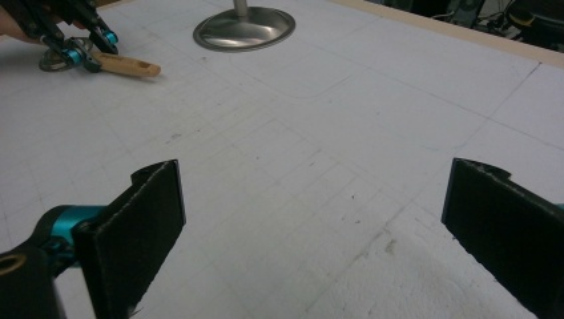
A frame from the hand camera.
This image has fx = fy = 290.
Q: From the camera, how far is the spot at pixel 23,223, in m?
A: 0.208 m
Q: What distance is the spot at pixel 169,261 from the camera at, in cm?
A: 18.2 cm
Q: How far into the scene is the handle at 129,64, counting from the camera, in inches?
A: 13.1 in
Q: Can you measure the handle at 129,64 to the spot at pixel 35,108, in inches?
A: 4.3 in
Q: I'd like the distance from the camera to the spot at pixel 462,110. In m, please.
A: 0.262 m
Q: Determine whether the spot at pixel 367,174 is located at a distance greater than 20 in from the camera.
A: No
